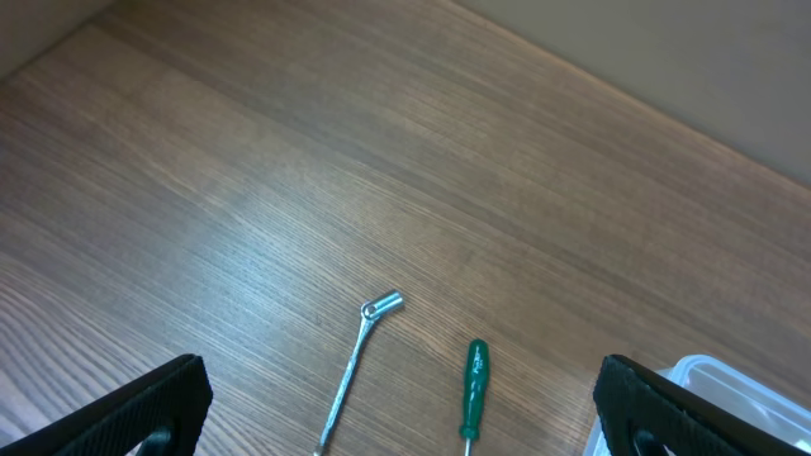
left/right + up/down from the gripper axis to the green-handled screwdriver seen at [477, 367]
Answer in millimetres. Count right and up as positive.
[+57, -172]
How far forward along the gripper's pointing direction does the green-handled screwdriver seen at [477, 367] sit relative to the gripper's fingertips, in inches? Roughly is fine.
7
